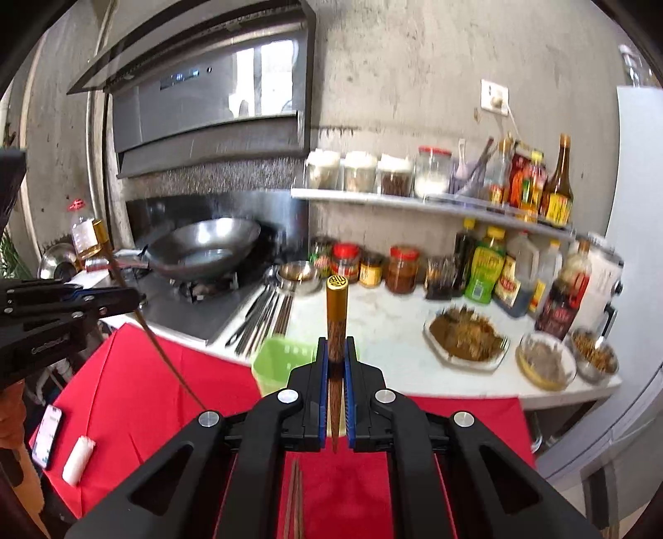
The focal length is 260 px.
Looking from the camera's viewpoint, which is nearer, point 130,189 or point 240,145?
point 240,145

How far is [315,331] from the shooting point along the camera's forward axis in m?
0.596

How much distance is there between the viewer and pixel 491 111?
48.7cm

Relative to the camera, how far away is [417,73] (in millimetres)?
488

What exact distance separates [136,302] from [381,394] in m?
0.180

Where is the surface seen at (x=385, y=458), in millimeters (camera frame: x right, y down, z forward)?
(79, 273, 323)

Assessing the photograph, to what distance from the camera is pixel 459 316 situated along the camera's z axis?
22.97 inches

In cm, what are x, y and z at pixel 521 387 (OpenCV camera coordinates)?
(41.5, 23.2, 41.8)

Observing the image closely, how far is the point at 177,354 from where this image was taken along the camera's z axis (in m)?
0.479

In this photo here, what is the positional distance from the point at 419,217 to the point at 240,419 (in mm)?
727

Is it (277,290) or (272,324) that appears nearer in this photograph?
(272,324)

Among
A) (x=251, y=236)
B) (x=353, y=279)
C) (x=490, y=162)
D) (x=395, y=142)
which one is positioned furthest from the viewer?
(x=353, y=279)

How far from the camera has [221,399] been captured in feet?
1.322

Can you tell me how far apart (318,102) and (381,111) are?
0.577ft

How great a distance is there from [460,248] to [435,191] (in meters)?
0.211

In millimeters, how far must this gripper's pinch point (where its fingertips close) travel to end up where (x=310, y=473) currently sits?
303

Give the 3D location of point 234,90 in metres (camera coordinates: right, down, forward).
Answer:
(-0.290, -0.559, 0.545)

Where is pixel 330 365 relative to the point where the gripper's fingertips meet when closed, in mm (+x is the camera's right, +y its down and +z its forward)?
(-3, -1, -22)

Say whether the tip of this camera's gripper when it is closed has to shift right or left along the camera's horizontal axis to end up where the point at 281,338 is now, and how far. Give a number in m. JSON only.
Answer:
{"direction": "left", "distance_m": 0.081}

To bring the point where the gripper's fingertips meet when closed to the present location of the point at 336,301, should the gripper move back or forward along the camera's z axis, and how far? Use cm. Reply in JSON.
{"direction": "back", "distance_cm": 4.0}

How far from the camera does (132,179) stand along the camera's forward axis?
0.812 meters

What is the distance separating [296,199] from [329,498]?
0.744m

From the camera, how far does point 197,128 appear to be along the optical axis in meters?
0.625

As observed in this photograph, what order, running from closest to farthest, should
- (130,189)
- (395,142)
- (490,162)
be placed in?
(490,162) → (395,142) → (130,189)

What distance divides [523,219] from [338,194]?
1.604 feet

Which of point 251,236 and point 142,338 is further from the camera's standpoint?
point 251,236

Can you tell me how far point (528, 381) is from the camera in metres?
0.429
